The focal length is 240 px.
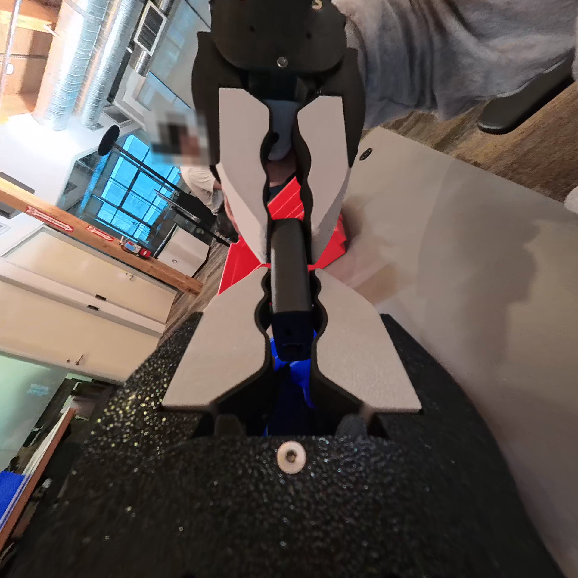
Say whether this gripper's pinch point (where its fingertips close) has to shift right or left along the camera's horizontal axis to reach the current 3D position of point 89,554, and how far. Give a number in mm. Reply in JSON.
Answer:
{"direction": "left", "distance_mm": 32}

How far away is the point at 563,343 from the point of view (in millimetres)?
188

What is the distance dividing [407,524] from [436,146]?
1.896 meters

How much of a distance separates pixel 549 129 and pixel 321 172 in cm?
149.7

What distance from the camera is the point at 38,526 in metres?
1.013

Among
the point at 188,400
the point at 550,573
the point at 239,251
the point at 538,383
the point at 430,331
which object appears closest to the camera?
the point at 550,573

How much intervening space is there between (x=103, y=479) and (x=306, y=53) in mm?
189

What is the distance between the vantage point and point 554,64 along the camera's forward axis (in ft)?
0.732

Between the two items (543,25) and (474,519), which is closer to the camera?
(474,519)

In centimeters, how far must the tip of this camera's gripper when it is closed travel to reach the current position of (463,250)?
24.7

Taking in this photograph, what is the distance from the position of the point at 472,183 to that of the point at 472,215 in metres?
0.056

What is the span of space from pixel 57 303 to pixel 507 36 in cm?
495.1

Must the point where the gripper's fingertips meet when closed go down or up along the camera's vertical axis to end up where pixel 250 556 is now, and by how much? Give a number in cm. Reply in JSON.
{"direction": "down", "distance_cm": 5.1}

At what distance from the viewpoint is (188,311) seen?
385.2 centimetres

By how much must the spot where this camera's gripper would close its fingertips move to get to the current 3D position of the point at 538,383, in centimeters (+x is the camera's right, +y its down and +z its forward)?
(19.2, 8.2, 4.3)

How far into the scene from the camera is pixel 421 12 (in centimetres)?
21.2

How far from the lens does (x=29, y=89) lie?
3783 mm

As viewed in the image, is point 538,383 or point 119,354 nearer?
point 538,383

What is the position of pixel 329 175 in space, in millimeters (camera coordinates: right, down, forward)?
(22, -61, 130)

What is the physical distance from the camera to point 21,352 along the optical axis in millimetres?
2932

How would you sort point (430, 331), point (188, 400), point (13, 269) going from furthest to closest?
point (13, 269), point (430, 331), point (188, 400)

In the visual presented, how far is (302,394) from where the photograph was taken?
1.140 ft

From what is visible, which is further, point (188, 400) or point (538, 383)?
point (538, 383)

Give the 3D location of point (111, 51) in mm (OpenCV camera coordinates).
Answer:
(-2722, -3650, 3719)

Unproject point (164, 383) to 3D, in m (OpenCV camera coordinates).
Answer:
(-0.035, 0.026, 0.068)

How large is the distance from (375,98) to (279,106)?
145 millimetres

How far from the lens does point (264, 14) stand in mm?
128
